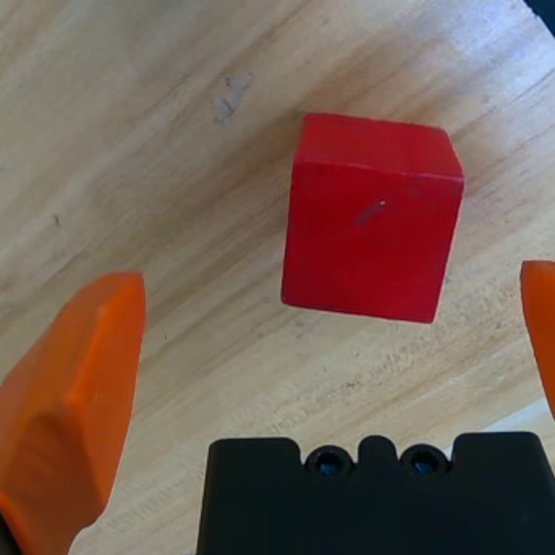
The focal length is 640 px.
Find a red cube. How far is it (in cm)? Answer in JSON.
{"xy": [377, 185], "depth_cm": 14.6}
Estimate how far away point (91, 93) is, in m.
0.183
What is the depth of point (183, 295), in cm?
21.2
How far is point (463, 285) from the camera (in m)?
0.201
